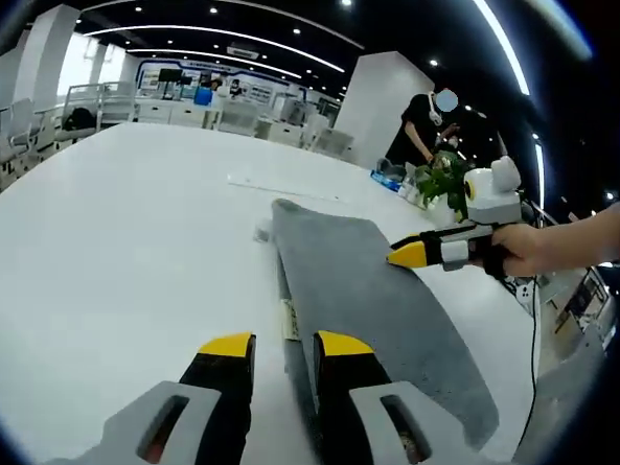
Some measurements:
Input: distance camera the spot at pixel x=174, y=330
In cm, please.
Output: 12.1 cm.
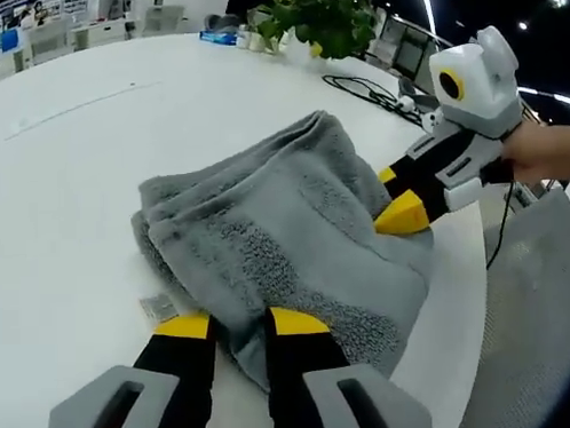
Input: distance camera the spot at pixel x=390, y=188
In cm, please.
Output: 20.2 cm.
